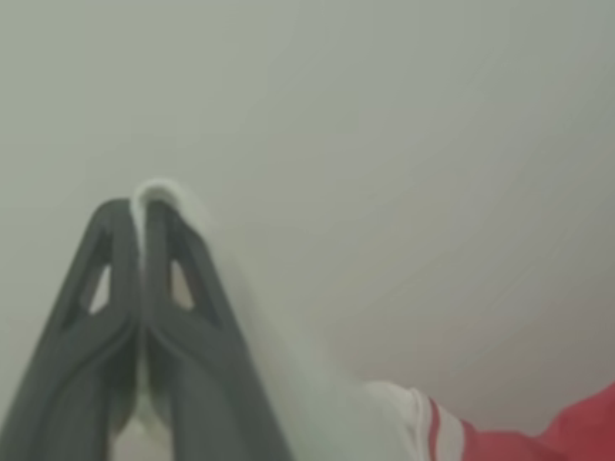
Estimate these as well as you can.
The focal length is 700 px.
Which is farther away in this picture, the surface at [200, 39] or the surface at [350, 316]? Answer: The surface at [350, 316].
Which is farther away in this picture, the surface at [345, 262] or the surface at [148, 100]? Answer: The surface at [345, 262].
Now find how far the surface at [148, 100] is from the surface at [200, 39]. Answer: About 1.7 in.
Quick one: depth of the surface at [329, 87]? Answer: About 15.8 in.
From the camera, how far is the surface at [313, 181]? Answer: About 16.9 in.
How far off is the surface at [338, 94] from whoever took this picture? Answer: About 15.9 in.
